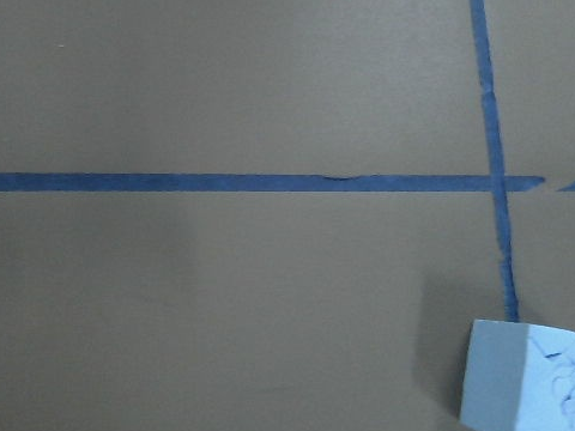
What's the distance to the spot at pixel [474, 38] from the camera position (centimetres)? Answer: 35.4 cm
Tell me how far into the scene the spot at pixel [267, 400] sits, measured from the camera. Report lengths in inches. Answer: 12.0 in
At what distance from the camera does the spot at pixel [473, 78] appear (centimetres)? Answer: 35.0 cm
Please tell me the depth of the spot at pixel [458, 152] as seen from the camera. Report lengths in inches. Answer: 13.4 in
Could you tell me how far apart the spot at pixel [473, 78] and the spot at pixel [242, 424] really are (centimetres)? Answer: 24.9 cm
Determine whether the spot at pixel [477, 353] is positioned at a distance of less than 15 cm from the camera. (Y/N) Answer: N
